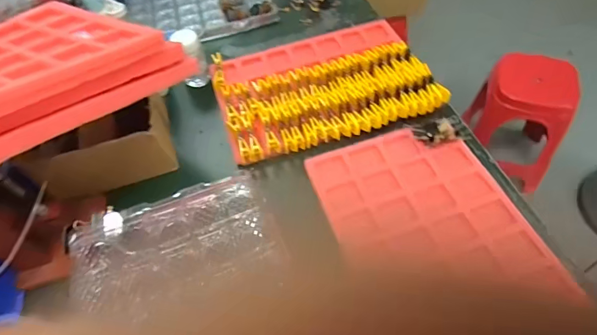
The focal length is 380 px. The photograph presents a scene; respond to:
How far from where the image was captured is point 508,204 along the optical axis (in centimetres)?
71.3

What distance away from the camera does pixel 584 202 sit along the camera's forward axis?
1.693 meters

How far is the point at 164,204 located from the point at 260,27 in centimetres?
71.8

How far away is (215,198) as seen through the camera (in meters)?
0.652

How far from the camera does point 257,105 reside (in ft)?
2.790

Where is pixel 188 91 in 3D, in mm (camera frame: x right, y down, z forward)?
(-282, -195, 969)

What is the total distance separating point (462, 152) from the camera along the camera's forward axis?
2.541ft

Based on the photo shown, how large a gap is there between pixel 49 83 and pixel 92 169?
0.306 meters

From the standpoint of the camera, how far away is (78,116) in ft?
1.832

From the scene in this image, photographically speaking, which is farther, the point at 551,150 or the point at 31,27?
the point at 551,150

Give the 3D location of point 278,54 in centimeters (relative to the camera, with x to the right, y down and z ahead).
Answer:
(-5.3, -30.1, 99.8)

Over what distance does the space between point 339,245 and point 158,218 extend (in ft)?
1.066

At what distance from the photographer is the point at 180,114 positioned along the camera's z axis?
92.9cm

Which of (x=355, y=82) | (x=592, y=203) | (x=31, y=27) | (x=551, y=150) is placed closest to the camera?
(x=31, y=27)

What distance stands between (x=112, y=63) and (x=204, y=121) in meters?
0.365

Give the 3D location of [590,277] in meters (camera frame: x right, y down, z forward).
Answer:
(0.867, 0.326, 1.120)

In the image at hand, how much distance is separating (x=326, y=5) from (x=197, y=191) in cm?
79.3

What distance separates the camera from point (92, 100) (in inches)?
22.05

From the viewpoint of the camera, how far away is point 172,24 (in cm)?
112.8

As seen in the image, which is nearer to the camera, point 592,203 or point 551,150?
point 551,150

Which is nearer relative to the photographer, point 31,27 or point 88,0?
point 31,27

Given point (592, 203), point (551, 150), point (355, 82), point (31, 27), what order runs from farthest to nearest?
point (592, 203), point (551, 150), point (355, 82), point (31, 27)

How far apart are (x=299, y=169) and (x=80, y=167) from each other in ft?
1.455
